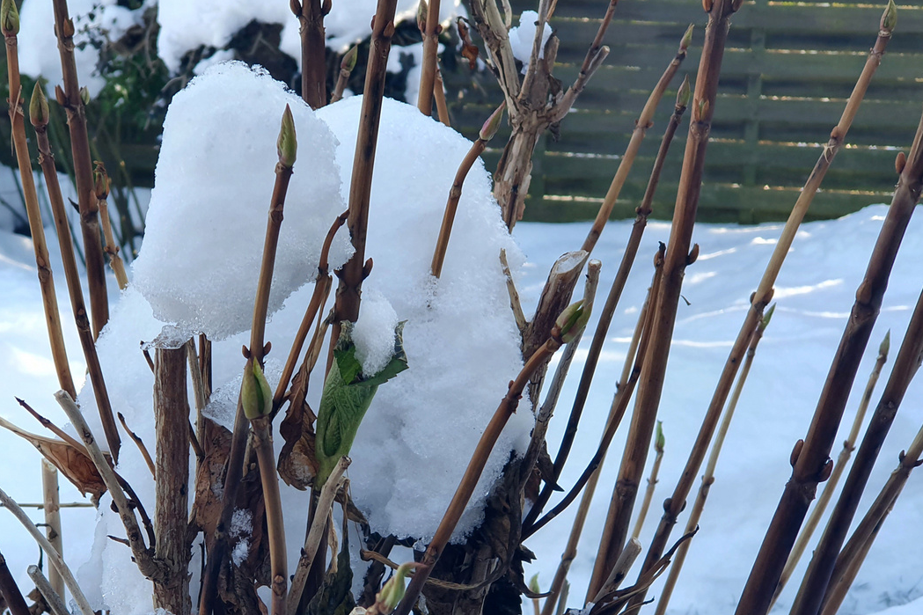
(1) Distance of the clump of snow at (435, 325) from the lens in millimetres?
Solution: The camera is 604 mm from the clump of snow at (435, 325).
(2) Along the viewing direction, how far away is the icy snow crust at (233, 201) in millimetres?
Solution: Roughly 535 mm from the viewpoint.
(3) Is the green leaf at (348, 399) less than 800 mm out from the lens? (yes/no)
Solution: Yes
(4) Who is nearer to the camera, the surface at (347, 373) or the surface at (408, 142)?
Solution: The surface at (347, 373) is nearer.
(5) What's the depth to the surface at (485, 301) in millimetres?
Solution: Estimated at 606 mm.
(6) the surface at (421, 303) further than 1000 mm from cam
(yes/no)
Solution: No
